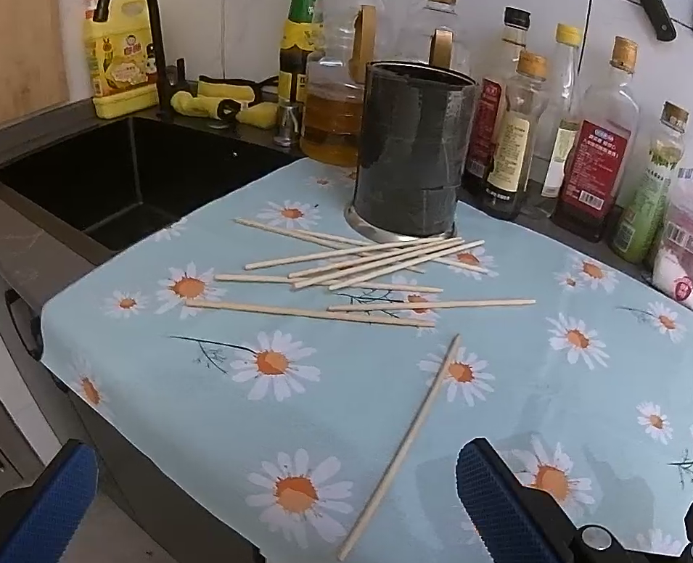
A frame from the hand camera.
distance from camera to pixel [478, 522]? ~9.7 centimetres
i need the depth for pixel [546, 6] ~44.7 centimetres
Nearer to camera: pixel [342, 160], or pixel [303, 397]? Pixel [303, 397]
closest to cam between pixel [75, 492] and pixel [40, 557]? Pixel [40, 557]
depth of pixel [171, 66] ~77.5 centimetres
